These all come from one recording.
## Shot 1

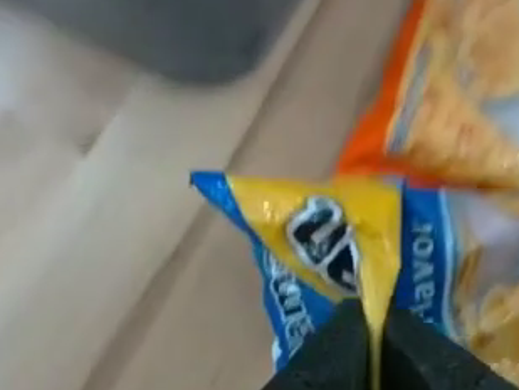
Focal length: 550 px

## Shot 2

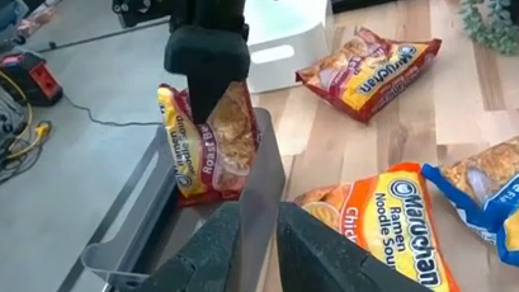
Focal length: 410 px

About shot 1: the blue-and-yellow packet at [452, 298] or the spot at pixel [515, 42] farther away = The spot at pixel [515, 42].
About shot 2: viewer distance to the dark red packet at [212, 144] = 42 centimeters.
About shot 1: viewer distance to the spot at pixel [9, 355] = 15 centimeters.
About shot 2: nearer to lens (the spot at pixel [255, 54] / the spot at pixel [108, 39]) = The spot at pixel [255, 54].
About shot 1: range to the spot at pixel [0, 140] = 17 centimeters.
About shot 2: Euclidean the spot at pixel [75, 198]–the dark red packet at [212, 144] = 186 centimeters.
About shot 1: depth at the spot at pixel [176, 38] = 18 centimeters.
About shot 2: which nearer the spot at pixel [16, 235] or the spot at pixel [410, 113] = The spot at pixel [410, 113].
